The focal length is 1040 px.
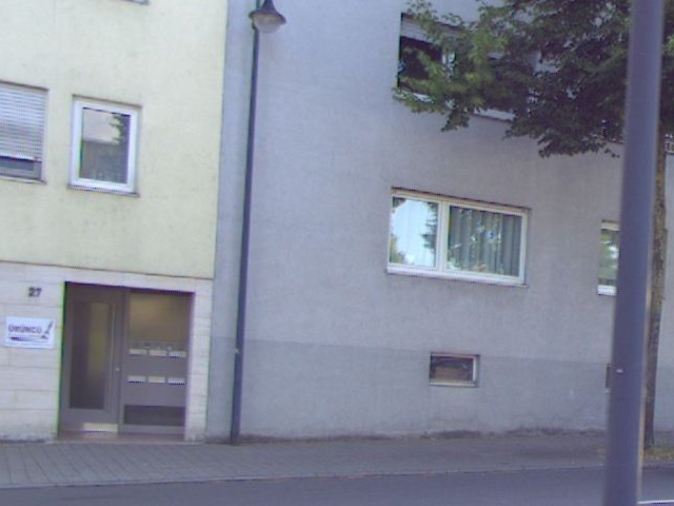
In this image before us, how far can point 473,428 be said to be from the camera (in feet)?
58.3

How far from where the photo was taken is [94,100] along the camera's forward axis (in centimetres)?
1602

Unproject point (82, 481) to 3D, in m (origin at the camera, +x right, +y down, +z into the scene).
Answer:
(-2.74, 2.45, 12.20)

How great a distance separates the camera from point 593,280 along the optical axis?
750 inches

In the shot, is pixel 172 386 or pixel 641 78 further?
pixel 172 386

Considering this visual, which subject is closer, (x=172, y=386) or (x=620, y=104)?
(x=620, y=104)

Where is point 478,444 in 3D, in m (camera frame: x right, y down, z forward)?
(2.17, 2.83, 15.88)

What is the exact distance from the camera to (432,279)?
1765 centimetres

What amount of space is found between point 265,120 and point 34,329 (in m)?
4.43

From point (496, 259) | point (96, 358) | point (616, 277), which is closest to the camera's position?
point (616, 277)

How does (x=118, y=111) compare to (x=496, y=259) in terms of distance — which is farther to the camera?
(x=496, y=259)

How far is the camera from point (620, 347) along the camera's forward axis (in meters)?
3.40

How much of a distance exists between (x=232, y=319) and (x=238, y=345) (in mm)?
382

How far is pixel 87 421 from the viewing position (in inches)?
676

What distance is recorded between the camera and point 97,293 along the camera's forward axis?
17.3 m

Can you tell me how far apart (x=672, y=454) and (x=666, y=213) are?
19.0 feet

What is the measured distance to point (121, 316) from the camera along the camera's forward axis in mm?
17356

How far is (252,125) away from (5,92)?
3278 millimetres

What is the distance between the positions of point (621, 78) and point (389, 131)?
1407cm

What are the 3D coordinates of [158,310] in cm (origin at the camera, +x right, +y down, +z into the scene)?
(-271, 91, 1742)

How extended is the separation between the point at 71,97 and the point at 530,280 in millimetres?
7785

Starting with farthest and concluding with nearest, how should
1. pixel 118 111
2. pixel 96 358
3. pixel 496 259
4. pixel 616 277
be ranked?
pixel 496 259 → pixel 96 358 → pixel 118 111 → pixel 616 277

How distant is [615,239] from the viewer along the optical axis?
11.3ft
